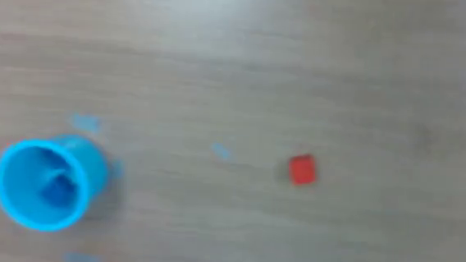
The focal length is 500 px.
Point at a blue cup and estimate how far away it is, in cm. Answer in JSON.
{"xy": [52, 176], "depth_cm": 58.9}
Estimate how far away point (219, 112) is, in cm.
55.4
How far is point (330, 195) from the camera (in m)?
0.570
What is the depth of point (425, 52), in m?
0.513
